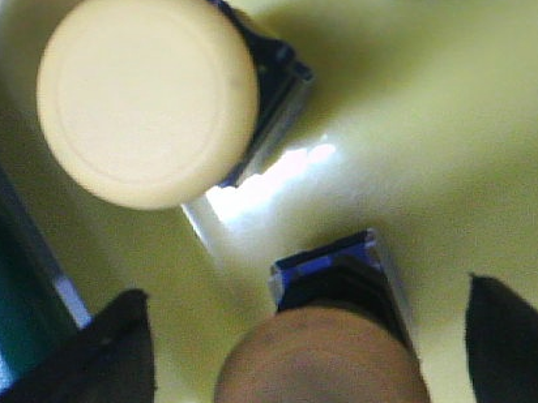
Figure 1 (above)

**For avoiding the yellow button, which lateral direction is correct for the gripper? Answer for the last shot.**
right

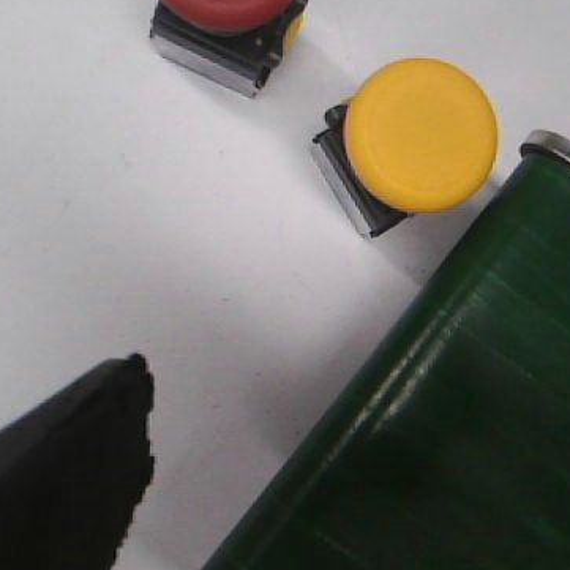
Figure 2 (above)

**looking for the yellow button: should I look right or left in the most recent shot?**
right

